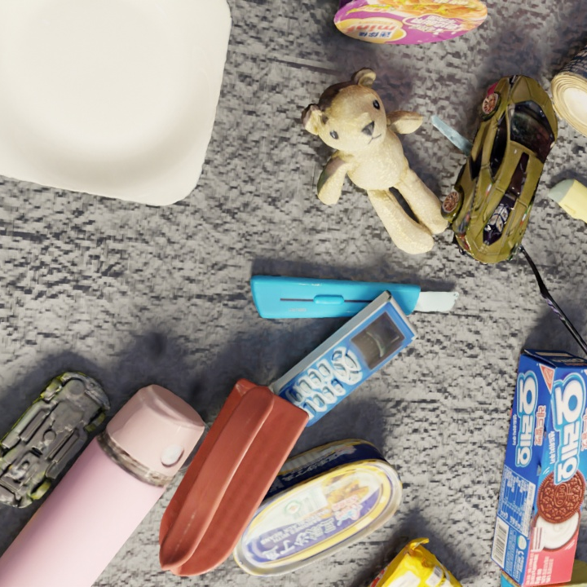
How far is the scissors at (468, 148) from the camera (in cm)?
62.2
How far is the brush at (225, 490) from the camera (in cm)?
54.8
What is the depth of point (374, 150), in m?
0.55
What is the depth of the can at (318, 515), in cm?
61.6
